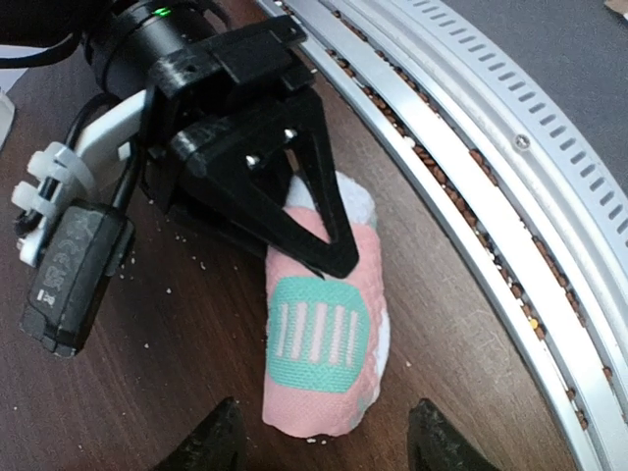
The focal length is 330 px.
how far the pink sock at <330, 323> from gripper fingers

roughly 41 mm

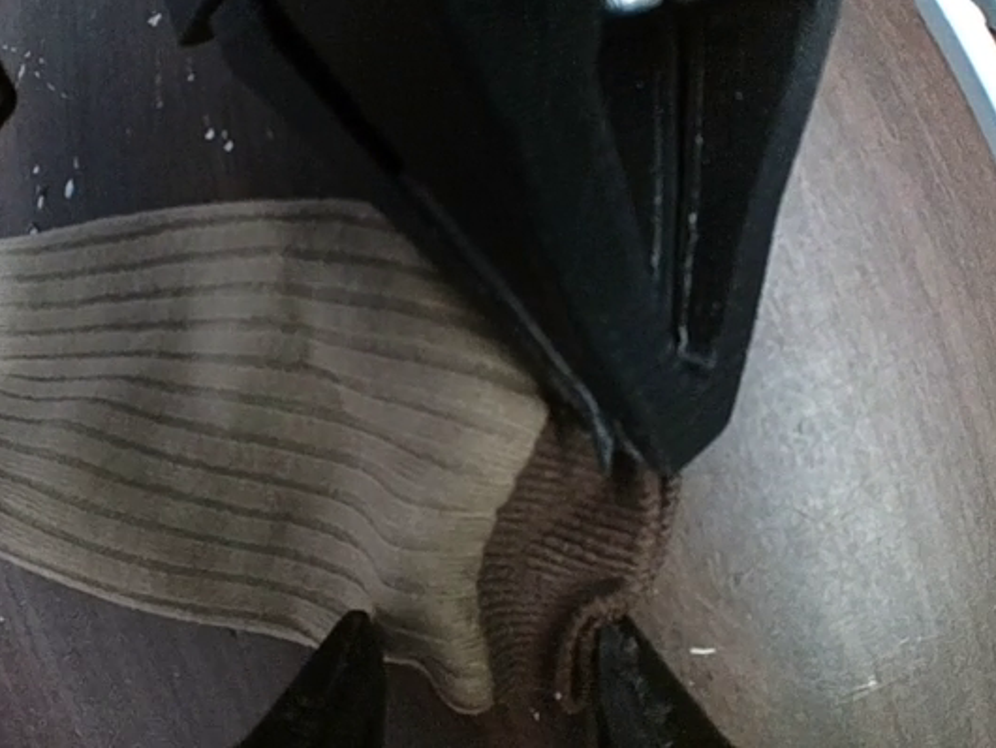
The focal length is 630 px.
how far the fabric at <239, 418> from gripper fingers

roughly 57 mm

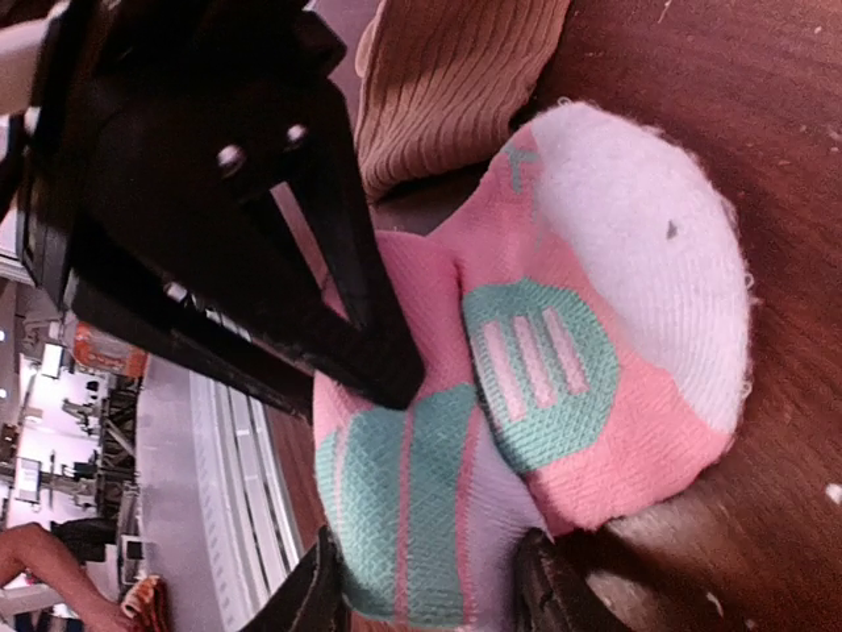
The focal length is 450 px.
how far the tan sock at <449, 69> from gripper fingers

roughly 143 mm

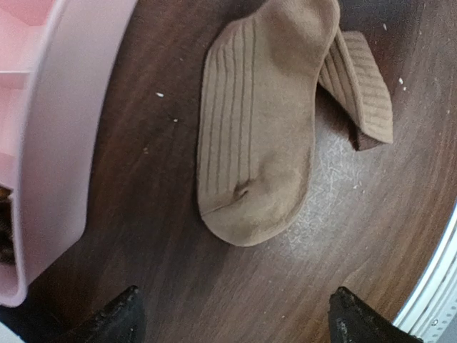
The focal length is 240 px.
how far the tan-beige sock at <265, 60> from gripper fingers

roughly 140 mm

